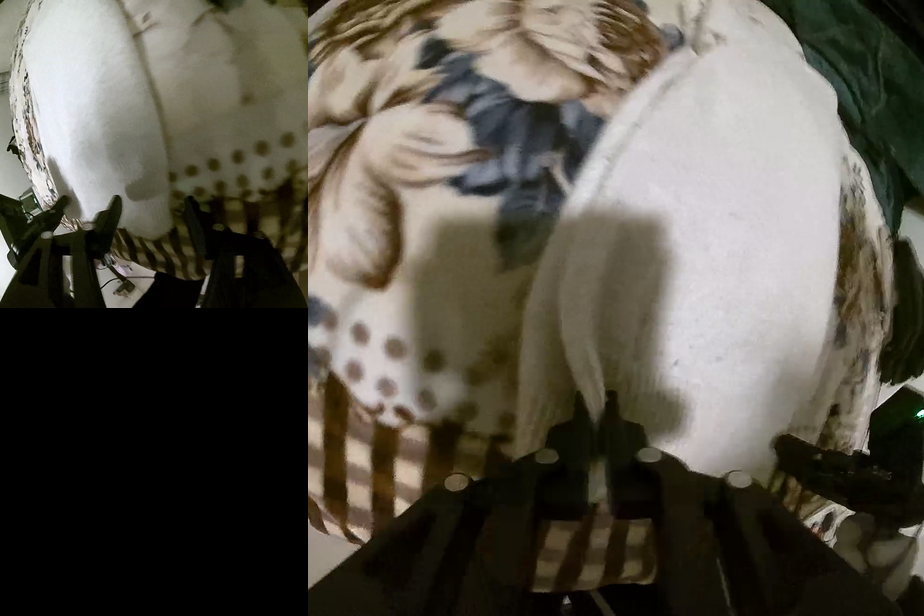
Q: The floral blanket near <368, 157> vs the white knitted garment near <710, 246>: is the first one nearer the camera?
A: Yes.
Q: is the surface at <518, 475> further away than 4.2 cm from cam
A: Yes.
Q: How much farther from the camera is the surface at <835, 357> than the surface at <567, 553>? (Unit: cm) Tell me briefly.
A: by 13.9 cm
Q: I'm trying to figure out if the surface at <555, 403> or the surface at <705, 170> is closer to the camera. Which? Tell me briefly.
A: The nearer one is the surface at <555, 403>.
Q: How far from the camera would you say the surface at <597, 65> is? (Unit: cm) Tell me briefly.
A: The depth is 13.6 cm.
Q: Depth to the surface at <640, 564>, please. (Unit: cm) Tell me briefly.
A: It's 14.2 cm away.
